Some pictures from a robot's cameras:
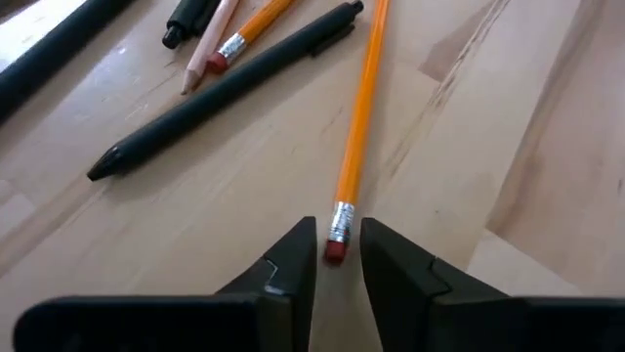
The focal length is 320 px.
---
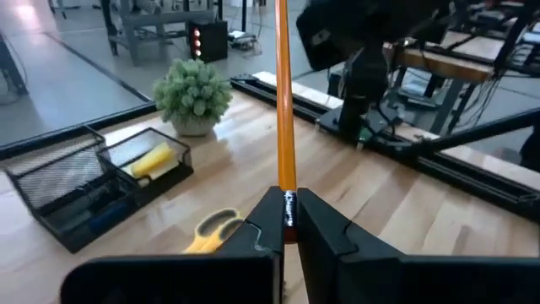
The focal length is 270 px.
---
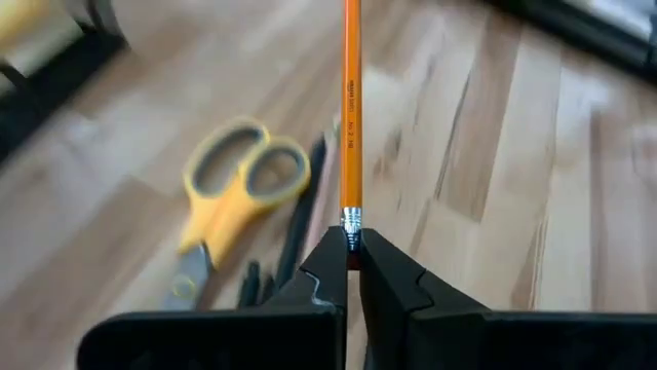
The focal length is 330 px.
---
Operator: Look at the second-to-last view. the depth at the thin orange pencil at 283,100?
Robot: 0.128m
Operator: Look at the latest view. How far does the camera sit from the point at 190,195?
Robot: 0.200m
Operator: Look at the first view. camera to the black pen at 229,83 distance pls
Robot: 0.132m
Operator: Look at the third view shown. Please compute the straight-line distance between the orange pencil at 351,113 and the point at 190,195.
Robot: 0.129m
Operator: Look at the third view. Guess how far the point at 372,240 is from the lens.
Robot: 0.093m
